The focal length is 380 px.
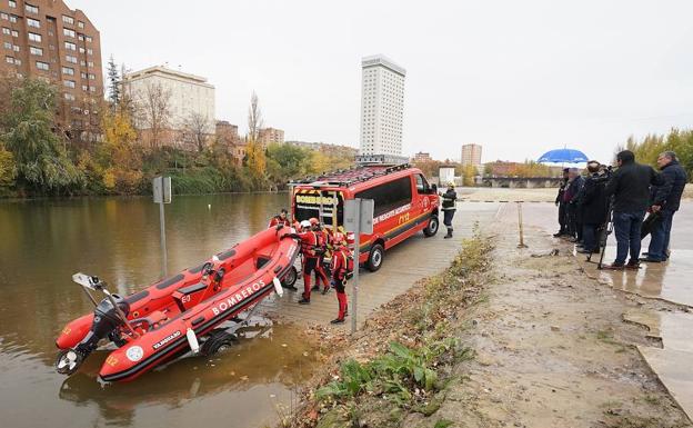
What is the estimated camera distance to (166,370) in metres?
5.30

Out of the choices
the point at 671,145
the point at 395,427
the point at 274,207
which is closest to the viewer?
the point at 395,427

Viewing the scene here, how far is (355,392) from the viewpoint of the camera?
357 centimetres

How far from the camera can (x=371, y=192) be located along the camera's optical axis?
9.53 meters

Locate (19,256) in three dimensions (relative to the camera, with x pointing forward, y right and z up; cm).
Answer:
(1208, -1052, -136)

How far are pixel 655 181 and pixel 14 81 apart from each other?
48.0 meters

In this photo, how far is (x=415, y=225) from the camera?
1226 centimetres

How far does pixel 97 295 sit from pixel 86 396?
4.55 metres

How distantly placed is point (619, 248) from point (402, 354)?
5.00 metres

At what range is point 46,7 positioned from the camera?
5131 centimetres

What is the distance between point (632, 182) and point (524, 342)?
4.01 meters

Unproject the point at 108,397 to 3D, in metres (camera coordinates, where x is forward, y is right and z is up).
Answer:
(4.71, -2.99, -2.30)

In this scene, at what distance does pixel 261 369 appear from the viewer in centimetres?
533

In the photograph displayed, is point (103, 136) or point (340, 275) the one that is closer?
point (340, 275)

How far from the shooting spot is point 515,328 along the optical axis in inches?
178

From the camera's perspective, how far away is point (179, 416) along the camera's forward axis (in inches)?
169

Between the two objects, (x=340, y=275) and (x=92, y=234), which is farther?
(x=92, y=234)

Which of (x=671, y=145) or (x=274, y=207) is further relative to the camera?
(x=671, y=145)

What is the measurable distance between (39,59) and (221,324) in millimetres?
64021

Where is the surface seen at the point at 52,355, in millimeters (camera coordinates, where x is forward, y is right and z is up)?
(5676, -4440, -2132)

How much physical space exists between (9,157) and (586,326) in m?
42.8

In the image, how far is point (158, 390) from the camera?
483 cm

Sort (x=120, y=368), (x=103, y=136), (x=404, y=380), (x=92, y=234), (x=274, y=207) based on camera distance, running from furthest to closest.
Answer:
(x=103, y=136)
(x=274, y=207)
(x=92, y=234)
(x=120, y=368)
(x=404, y=380)
